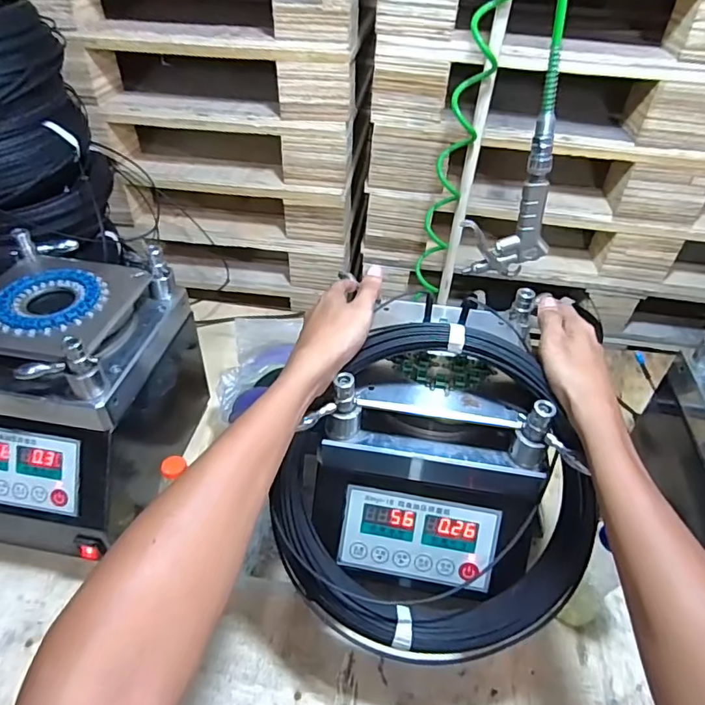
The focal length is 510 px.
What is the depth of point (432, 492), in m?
0.445
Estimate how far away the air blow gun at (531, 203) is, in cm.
54.9
